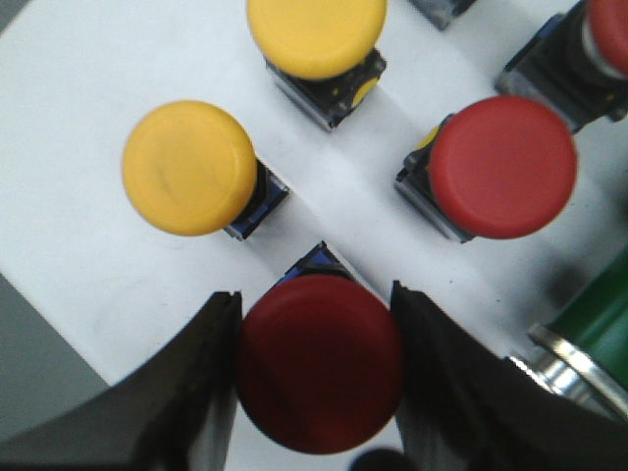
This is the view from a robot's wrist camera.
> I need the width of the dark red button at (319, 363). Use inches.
About 1.5 in
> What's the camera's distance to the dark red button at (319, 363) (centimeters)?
About 10.2 cm
